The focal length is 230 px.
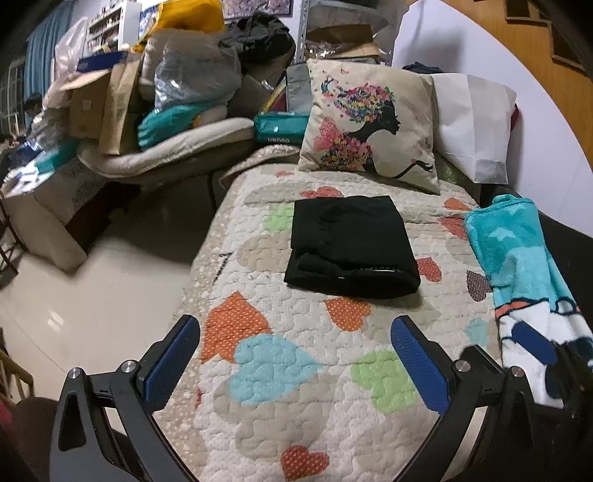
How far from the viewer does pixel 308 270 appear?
29.0cm

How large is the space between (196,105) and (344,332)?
0.731 meters

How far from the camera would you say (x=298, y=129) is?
22.77 inches

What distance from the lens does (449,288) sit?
0.317 m

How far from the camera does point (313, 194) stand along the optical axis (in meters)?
0.472

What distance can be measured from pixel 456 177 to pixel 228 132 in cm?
69.5

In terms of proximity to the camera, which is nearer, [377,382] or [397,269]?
[377,382]

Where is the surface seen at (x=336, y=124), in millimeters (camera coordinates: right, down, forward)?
(99, -302, 486)

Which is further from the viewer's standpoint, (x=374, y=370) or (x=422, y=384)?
(x=374, y=370)

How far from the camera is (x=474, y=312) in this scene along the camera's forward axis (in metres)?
0.278

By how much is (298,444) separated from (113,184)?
128.0 centimetres

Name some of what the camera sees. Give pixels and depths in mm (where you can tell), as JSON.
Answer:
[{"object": "floor", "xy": [93, 297]}, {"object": "cushion", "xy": [371, 124], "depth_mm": 469}, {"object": "white bag", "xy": [473, 124], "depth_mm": 418}, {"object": "pants", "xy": [350, 244], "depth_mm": 297}]

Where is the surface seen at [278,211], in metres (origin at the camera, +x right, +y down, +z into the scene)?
(-0.032, -0.071, 0.424)

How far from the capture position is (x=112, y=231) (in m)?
0.872

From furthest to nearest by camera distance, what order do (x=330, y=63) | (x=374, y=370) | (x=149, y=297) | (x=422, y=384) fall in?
1. (x=149, y=297)
2. (x=330, y=63)
3. (x=374, y=370)
4. (x=422, y=384)

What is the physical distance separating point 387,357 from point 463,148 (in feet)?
2.027

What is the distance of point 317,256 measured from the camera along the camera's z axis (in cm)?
29.5

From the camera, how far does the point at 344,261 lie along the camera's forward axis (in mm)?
278
